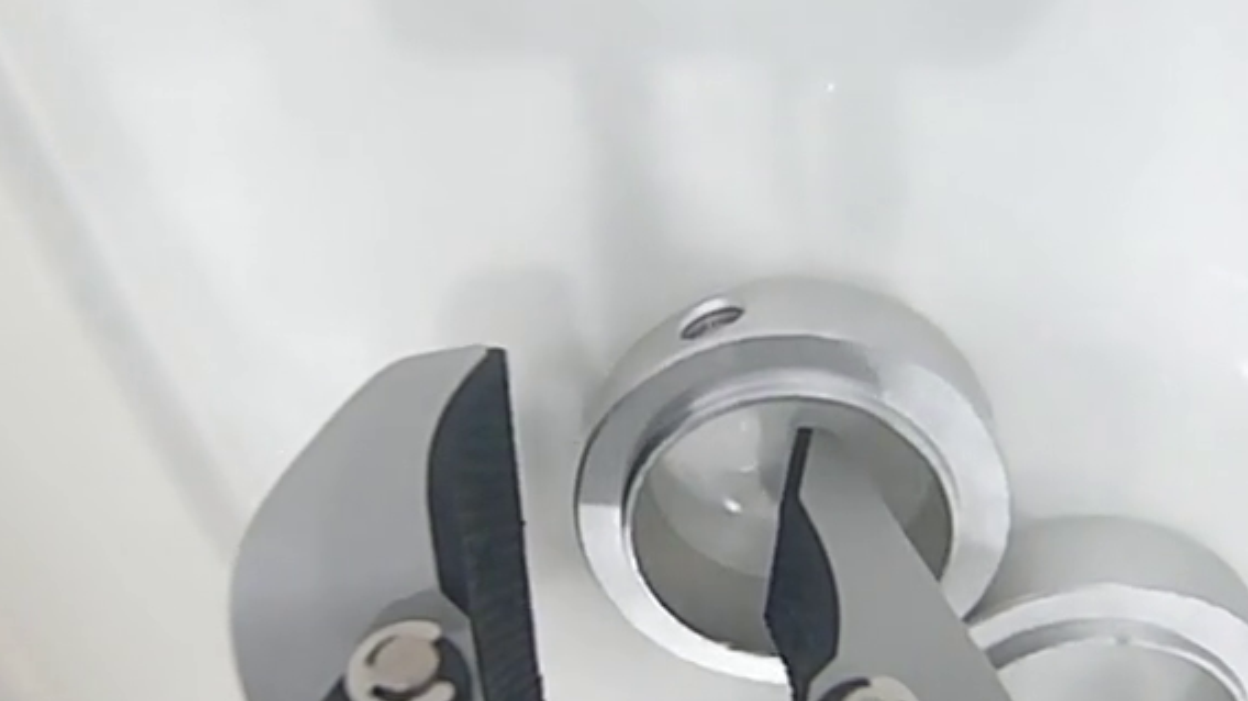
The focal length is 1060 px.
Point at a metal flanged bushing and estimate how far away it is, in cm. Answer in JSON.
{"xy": [710, 398], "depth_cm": 11.6}
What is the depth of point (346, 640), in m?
0.091
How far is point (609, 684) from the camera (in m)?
0.155
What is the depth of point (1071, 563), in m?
0.125
